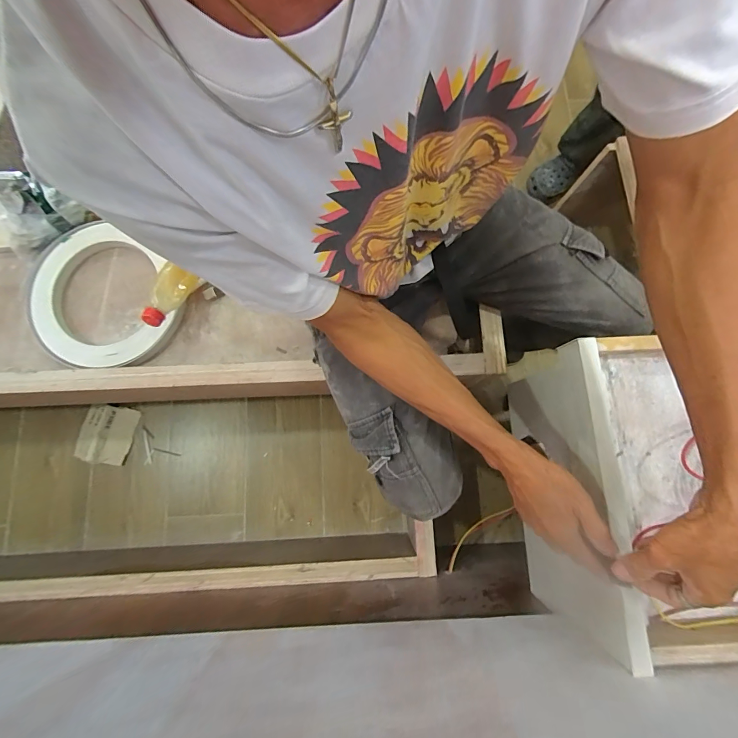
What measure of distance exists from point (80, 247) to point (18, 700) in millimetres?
673

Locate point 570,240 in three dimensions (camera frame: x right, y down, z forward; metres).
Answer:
(0.286, -0.182, 0.517)

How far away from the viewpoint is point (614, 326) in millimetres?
527

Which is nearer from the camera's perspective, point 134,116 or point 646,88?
point 134,116

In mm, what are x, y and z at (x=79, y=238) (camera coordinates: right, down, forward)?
(-544, -244, 685)

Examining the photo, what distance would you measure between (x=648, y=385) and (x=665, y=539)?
0.698 feet

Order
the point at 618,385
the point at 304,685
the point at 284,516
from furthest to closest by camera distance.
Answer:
the point at 284,516 > the point at 618,385 > the point at 304,685

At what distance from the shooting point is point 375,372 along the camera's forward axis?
0.406 m

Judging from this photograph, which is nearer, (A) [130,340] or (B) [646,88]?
(B) [646,88]

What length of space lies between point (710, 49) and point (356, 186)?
0.664 feet

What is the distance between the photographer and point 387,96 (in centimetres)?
19.7

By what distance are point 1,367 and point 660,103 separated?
95.6cm

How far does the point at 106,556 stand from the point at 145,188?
974 mm

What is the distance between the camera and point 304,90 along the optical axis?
0.578ft

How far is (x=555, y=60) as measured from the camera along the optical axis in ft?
0.709

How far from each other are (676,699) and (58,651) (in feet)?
2.336

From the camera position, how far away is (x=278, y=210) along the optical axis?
0.237 metres

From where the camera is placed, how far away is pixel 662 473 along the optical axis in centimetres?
44.4

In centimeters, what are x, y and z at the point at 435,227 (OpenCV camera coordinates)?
(7.0, -14.9, 38.6)

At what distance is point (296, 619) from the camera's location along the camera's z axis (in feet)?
1.824

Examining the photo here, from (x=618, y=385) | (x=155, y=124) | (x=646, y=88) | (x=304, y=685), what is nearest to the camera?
(x=155, y=124)

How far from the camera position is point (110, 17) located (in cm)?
15.2

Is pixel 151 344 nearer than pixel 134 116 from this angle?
No
